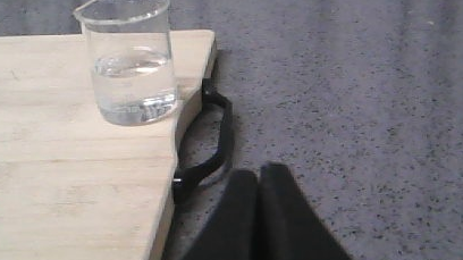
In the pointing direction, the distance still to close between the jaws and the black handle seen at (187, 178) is 12.3 centimeters.
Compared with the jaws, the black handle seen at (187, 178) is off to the left.
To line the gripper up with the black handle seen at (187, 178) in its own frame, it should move 3.3 centimeters left and 7.3 centimeters down.
